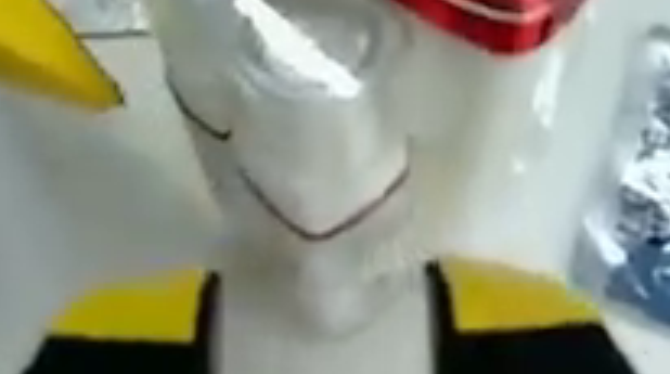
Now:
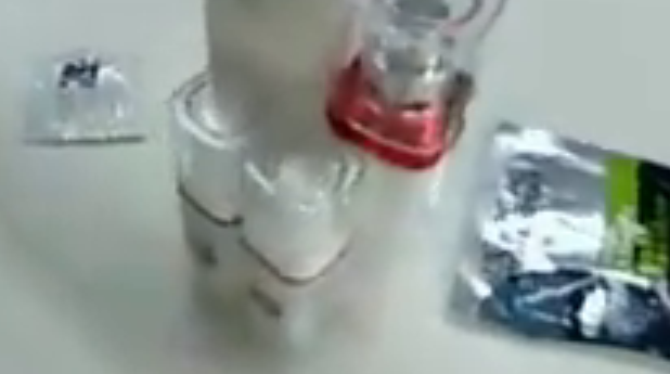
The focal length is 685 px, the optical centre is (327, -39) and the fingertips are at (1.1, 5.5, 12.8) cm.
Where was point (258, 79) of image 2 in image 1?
out of view
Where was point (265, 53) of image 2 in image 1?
out of view
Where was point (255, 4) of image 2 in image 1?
out of view
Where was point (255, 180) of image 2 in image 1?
[244, 62]
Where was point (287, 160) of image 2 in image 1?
[297, 29]
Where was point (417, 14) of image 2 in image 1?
out of view
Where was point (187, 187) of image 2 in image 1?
[173, 77]
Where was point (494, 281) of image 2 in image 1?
[630, 244]
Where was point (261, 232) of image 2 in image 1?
[255, 149]
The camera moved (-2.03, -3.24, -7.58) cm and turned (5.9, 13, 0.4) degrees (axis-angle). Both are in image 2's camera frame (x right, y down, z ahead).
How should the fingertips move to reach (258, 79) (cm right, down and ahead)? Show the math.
Match in image 1: out of view, so can't triangulate
Depth by eye ~ 20.9 cm
Right of the camera = (x - centre x) * depth / focal length = (258 - 327) * 20.9 / 685 = -2.1 cm
Down from the camera = (y - centre y) * depth / focal length = (79 - (-39)) * 20.9 / 685 = 3.6 cm
Offset = (right, down, depth) - fingertips = (-2.1, 3.6, 20.9) - (1.1, 5.5, 12.8) = (-3.2, -1.9, 8.1) cm
Between the fingers? no
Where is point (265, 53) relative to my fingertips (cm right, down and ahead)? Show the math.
Match in image 1: out of view, so can't triangulate
Depth by eye ~ 20.3 cm
Right of the camera = (x - centre x) * depth / focal length = (265 - 327) * 20.3 / 685 = -1.8 cm
Down from the camera = (y - centre y) * depth / focal length = (53 - (-39)) * 20.3 / 685 = 2.7 cm
Offset = (right, down, depth) - fingertips = (-1.8, 2.7, 20.3) - (1.1, 5.5, 12.8) = (-2.9, -2.8, 7.5) cm
Between the fingers? no
